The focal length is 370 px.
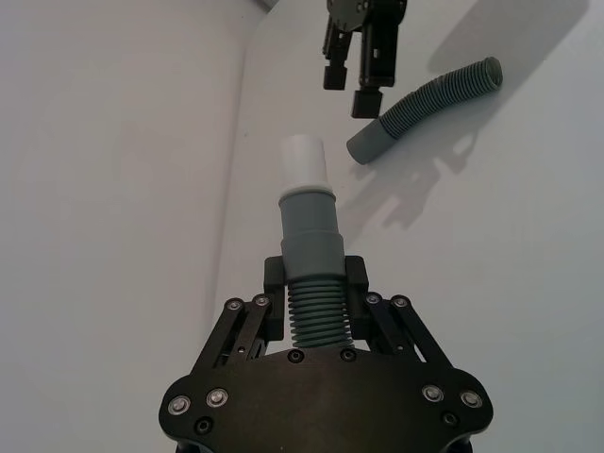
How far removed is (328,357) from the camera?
0.120 m

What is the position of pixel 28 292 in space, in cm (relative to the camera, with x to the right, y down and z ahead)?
(-29.1, 6.8, 39.3)

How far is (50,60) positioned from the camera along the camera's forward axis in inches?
20.60

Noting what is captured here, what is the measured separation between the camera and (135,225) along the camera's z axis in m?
0.512

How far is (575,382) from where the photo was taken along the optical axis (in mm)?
181

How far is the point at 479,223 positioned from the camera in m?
0.258

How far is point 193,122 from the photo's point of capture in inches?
25.83

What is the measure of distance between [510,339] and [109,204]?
484 millimetres

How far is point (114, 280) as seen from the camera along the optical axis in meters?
0.459

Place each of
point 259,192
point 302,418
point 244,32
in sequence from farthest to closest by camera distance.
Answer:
point 244,32, point 259,192, point 302,418

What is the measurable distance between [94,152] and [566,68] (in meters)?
0.541

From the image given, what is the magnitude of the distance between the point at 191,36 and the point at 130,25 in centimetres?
12.3

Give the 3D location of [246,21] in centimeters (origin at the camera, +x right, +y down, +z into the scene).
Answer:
(-12.6, -48.0, 85.6)

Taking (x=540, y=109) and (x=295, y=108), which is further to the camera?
(x=295, y=108)

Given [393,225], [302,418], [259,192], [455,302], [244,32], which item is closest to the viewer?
[302,418]

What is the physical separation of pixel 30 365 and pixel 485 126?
0.485 meters

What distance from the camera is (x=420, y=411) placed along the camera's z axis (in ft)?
0.340

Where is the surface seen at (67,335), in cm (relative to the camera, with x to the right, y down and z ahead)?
(-25.7, 11.8, 40.4)

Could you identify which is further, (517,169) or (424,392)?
(517,169)

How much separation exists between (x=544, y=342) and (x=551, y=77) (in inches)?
7.84

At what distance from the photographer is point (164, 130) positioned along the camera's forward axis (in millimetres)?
607

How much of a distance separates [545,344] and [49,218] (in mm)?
492

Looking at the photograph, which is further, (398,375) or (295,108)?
(295,108)
